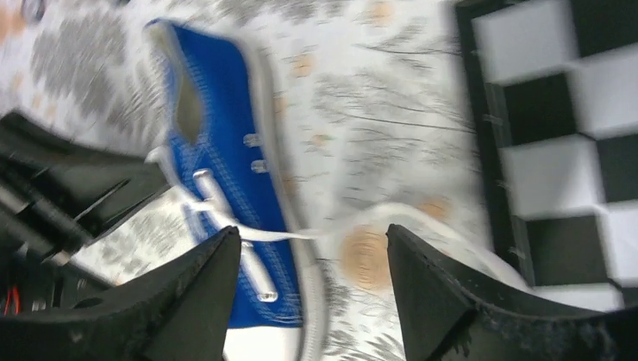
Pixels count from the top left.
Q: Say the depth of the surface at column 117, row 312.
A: About 0.062 meters
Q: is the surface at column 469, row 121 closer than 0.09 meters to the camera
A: No
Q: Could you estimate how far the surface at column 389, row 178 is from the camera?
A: About 0.242 meters
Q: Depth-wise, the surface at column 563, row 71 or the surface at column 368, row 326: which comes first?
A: The surface at column 563, row 71
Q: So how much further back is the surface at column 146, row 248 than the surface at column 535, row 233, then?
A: About 0.146 meters
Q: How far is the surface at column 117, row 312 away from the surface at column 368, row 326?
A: About 0.212 meters
